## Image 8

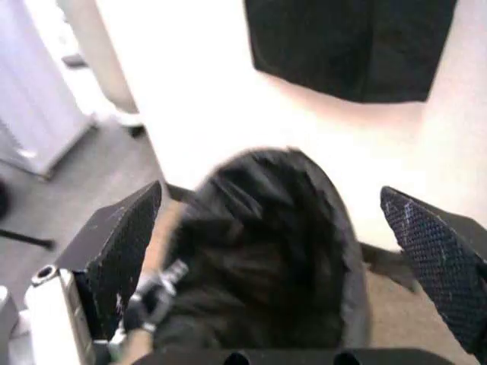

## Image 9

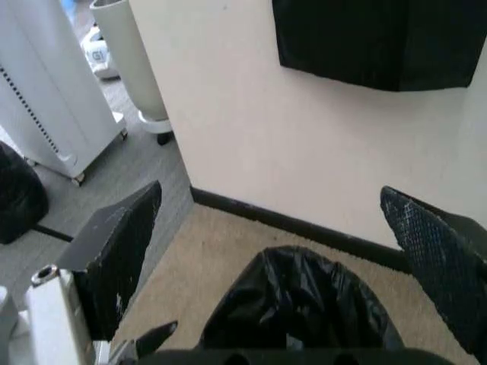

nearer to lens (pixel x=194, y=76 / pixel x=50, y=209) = pixel x=194, y=76
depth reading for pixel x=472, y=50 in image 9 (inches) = 11.9
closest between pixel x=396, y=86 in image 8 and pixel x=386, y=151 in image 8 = pixel x=396, y=86 in image 8
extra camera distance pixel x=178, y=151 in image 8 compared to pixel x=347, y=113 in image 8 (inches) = 11.8
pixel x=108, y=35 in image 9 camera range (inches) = 40.8
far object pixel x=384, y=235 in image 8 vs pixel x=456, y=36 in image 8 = pixel x=384, y=235 in image 8
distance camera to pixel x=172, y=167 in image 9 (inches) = 45.9
